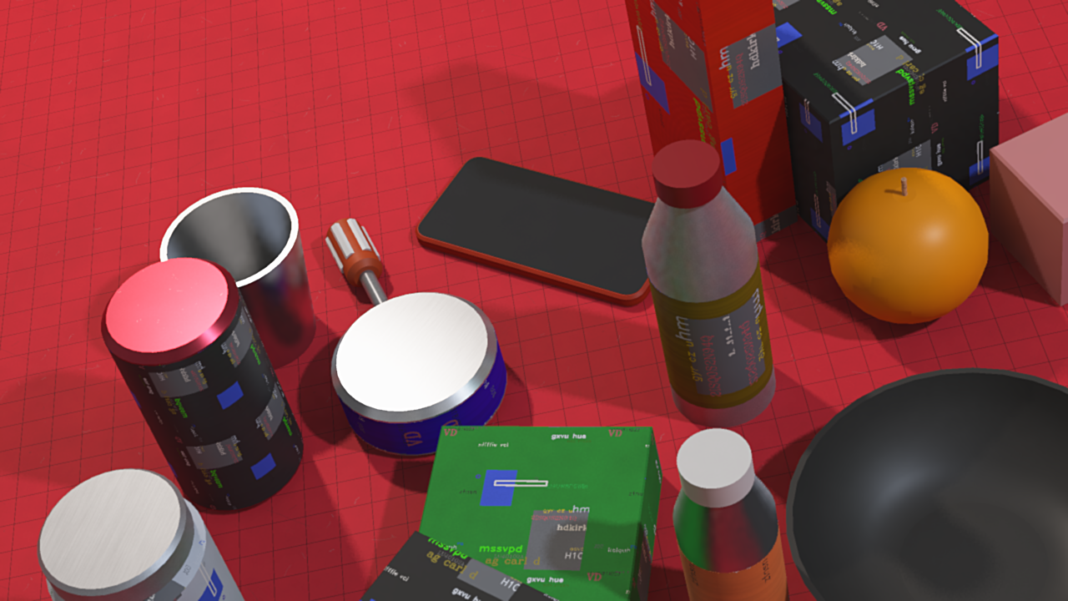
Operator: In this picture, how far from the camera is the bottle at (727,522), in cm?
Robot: 78.0 centimetres
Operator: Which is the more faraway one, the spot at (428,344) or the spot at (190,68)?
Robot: the spot at (190,68)
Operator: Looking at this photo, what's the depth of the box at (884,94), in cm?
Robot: 93.7 centimetres
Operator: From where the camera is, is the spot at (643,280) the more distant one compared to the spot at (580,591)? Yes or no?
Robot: yes
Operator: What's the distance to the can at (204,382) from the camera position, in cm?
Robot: 88.8 centimetres
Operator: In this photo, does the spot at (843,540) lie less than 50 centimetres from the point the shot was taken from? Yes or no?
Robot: no
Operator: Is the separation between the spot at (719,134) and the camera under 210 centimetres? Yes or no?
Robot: yes
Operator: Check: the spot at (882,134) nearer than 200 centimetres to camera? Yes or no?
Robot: yes
